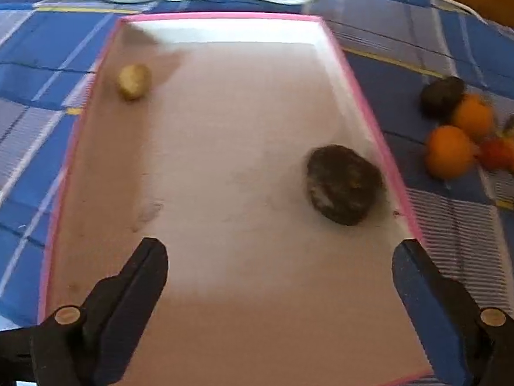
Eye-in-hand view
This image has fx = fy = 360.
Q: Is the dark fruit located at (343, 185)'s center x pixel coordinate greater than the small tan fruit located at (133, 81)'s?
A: yes
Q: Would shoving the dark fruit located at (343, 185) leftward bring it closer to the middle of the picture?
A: yes
